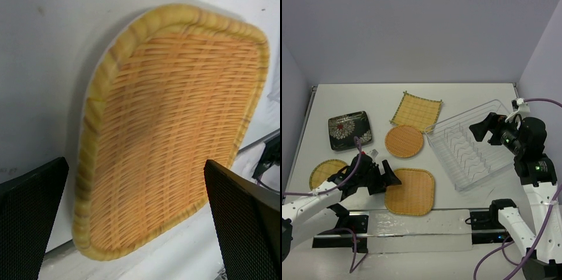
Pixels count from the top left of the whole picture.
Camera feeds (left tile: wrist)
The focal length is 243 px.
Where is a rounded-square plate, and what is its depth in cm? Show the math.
Position in the image: (172, 125)
Opposite edges: (106, 260), (207, 9)
Apparent span = √((207 − 106)² + (260 − 9)²) = 271 px
Actual span ≈ 19.1 cm
Depth = focal length × actual span / apparent span = 243 × 19.1 / 271 = 17.1 cm
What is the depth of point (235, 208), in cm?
9.7
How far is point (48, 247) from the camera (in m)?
0.17
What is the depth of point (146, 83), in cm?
15.2
